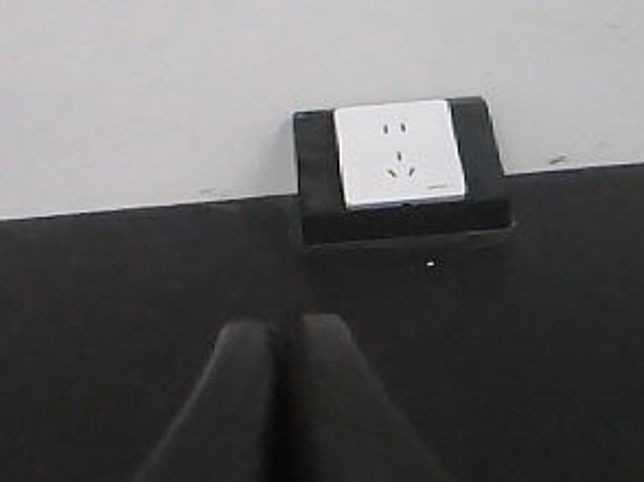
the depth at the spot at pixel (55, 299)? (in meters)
I'd estimate 0.716 meters.
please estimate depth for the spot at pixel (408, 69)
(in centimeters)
I'd estimate 80.5 centimeters.
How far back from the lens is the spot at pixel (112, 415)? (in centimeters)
Roughly 60.1 centimeters.
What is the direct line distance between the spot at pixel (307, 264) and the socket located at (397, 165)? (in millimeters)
It's about 100 millimeters.
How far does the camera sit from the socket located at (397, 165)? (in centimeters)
Around 77.3 centimeters.
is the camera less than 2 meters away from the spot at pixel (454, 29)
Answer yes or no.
Yes
